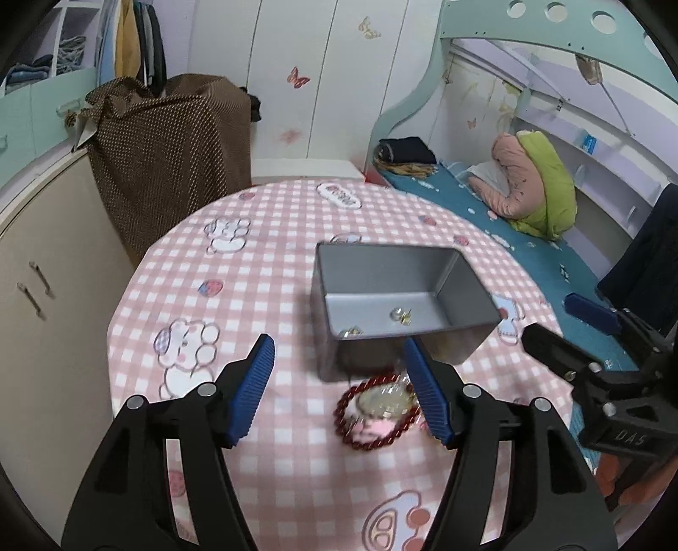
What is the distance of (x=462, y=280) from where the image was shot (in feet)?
0.773

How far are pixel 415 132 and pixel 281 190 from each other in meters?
1.427

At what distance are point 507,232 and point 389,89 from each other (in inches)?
41.48

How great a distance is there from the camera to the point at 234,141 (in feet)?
2.622

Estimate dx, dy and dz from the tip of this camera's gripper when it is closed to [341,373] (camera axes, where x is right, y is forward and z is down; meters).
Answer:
(0.002, 0.056, 0.041)

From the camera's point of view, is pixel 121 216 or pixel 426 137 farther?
pixel 426 137

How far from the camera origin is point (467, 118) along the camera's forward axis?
1.428 metres

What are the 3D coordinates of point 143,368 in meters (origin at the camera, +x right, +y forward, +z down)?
(-0.167, 0.163, 0.082)

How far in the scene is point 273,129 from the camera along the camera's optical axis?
1.289m

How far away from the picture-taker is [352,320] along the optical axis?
243 millimetres

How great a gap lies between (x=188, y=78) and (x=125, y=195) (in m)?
0.666

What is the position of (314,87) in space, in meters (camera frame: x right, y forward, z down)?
(-0.137, 1.168, -1.023)

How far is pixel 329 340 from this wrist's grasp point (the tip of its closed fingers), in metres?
0.026

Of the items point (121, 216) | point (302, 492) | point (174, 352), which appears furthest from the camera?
point (121, 216)

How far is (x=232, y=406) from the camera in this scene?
0.069m

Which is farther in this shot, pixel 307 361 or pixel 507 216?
pixel 507 216

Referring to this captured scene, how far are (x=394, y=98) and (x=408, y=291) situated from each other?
1496mm

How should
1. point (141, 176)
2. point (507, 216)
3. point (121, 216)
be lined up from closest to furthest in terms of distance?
point (141, 176) → point (121, 216) → point (507, 216)

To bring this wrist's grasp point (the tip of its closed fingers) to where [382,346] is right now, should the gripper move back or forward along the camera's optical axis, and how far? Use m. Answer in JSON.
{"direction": "forward", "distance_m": 0.035}

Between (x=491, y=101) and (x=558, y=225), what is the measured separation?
1.026 m

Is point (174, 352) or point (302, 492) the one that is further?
point (174, 352)

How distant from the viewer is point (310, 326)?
23.2 cm

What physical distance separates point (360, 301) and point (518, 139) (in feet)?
5.188

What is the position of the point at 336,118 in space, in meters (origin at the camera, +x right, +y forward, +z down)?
(-0.016, 1.330, -0.897)

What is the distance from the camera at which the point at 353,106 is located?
1291 millimetres

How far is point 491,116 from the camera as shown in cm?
142.9

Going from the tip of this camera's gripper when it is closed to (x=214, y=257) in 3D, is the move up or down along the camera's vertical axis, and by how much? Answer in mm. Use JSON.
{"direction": "up", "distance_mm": 53}
